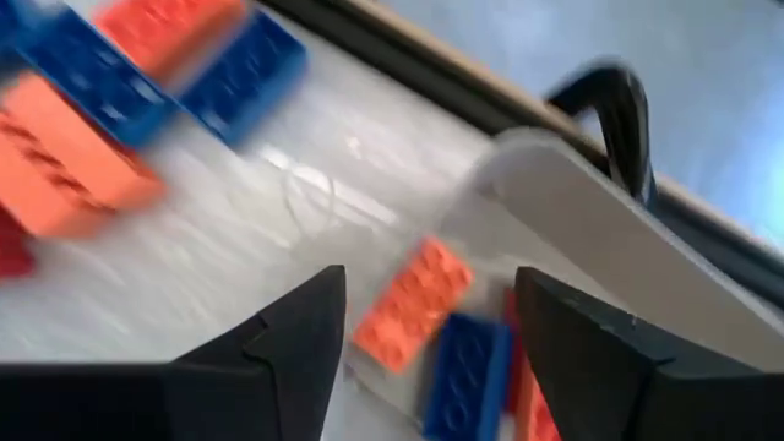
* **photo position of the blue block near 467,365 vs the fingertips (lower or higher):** Lower.
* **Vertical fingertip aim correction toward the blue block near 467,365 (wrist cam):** Down.
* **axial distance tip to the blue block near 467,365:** 5.8 cm.
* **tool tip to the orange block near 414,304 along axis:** 6.7 cm.
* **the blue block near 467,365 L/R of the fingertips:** Right.
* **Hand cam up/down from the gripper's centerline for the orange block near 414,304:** Down.
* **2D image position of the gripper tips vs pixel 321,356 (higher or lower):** Higher.
